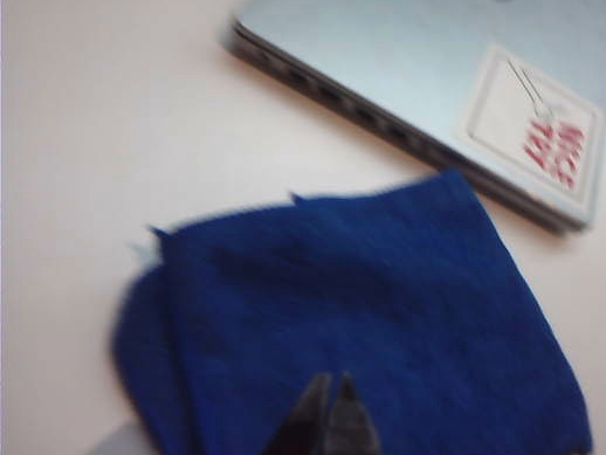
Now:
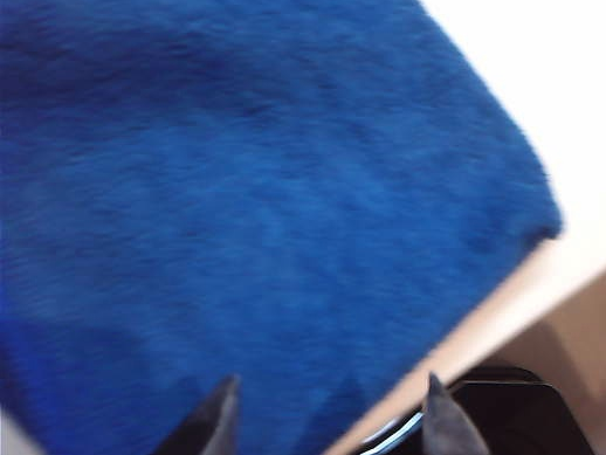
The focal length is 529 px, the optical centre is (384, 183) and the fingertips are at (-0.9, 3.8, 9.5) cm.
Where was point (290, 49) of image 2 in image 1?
[432, 283]
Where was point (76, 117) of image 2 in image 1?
[296, 302]
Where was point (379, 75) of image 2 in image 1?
[483, 310]
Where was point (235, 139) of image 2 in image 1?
[384, 336]
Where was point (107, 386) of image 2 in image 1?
out of view
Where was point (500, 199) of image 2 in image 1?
[550, 419]
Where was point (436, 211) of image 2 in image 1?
[505, 417]
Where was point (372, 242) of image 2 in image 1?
[456, 430]
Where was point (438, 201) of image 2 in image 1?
[506, 410]
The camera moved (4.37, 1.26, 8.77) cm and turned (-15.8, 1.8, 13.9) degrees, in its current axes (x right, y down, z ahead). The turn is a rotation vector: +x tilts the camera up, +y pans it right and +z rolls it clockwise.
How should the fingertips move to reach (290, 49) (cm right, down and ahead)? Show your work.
In image 1: (432, 283)
Lens distortion: small
With the camera's turn undone = (432, 283) rotated by (15.8, -1.8, -13.9) degrees = (420, 125)
Disparity in x = 420 - 290 = 130 px
Pixels from centre = 420 - 384 = 36 px
Depth = (focal length · move right - pixels from centre · move ahead) / disparity = (529 · 4.37 - 36 · 8.77) / 130 = (2311.73 - 315.72) / 130 = 1996.01 / 130 = 15.4 cm
Right of the camera = (x - centre x) · depth / focal length = (290 - 384) · 15.4 / 529 = -2.7 cm
Down from the camera = (y - centre y) · depth / focal length = (49 - 183) · 15.4 / 529 = -3.9 cm
Offset = (right, down, depth) - fingertips = (-2.7, -3.9, 15.4) - (-0.9, 3.8, 9.5) = (-1.8, -7.7, 5.9) cm
Would closing now pinch that exact spot? no
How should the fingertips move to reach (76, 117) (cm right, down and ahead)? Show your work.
In image 1: (296, 302)
Lens distortion: small
With the camera's turn undone = (296, 302) rotated by (15.8, -1.8, -13.9) degrees = (295, 175)
Disparity in x = 295 - 76 = 219 px
Pixels from centre = 295 - 384 = -89 px
Depth = (focal length · move right - pixels from centre · move ahead) / disparity = (529 · 4.37 - (-89) · 8.77) / 219 = (2311.73 - (-780.53)) / 219 = 3092.26 / 219 = 14.1 cm
Right of the camera = (x - centre x) · depth / focal length = (76 - 384) · 14.1 / 529 = -8.2 cm
Down from the camera = (y - centre y) · depth / focal length = (117 - 183) · 14.1 / 529 = -1.8 cm
Offset = (right, down, depth) - fingertips = (-8.2, -1.8, 14.1) - (-0.9, 3.8, 9.5) = (-7.3, -5.6, 4.6) cm
Would closing now pinch that exact spot? no
